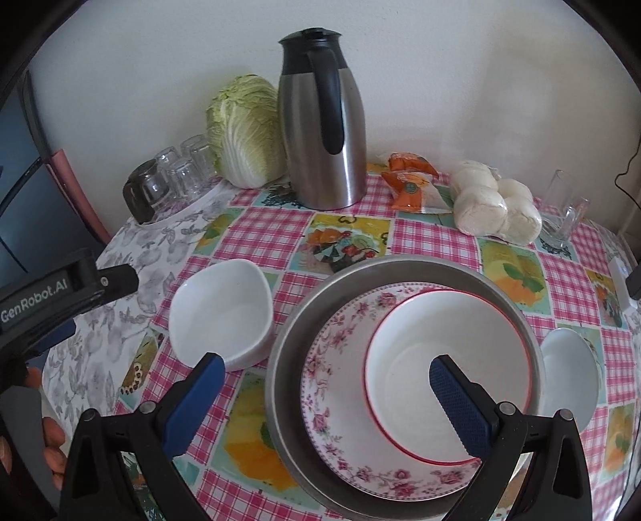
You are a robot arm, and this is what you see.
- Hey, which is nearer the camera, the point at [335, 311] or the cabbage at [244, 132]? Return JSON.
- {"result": "point at [335, 311]"}
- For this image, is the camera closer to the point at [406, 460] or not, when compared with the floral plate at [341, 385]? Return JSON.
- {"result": true}
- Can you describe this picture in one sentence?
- A gripper with two dark jaws reaches toward a metal basin of dishes on a table that also holds bowls, a tall steel jug, a cabbage and some glasses.
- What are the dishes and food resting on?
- They are on a table covered with a patterned cloth of pink checks and fruit pictures, placed against a pale wall.
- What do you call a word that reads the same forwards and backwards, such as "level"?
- It is called a palindrome.
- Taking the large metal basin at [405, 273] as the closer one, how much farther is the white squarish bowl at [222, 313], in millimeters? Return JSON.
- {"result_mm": 52}
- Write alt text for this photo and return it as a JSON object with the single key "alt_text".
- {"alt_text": "A black gripper in front of a metal basin holding a floral plate and a red-rimmed white dish, with a cabbage and a steel jug behind."}
